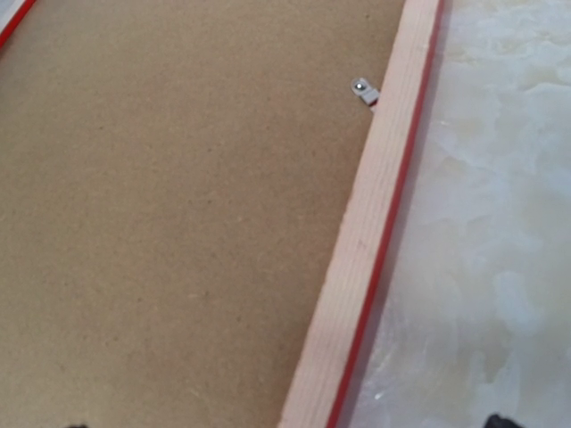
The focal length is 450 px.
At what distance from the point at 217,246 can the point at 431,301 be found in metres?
0.087

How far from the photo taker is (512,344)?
14.6cm

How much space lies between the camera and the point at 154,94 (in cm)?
23.5

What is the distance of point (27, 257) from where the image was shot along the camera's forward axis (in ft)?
0.691

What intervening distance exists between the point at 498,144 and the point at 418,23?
0.070 m

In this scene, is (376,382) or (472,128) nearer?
(376,382)

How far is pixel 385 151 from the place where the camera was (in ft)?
0.573

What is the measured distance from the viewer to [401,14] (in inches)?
8.19

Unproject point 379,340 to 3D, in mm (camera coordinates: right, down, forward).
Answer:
(36, 46, 160)

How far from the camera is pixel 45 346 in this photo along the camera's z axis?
186 mm

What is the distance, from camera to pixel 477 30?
20.8 cm

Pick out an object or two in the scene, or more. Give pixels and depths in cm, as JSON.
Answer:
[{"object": "small clips", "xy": [364, 91], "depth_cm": 20.0}]

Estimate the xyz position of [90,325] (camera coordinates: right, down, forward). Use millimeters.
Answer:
(-82, 48, 184)

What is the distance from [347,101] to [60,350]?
0.169 metres

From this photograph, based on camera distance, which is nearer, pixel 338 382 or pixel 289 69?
pixel 338 382

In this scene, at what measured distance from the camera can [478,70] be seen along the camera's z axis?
7.79 inches

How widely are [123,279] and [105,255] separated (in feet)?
0.054
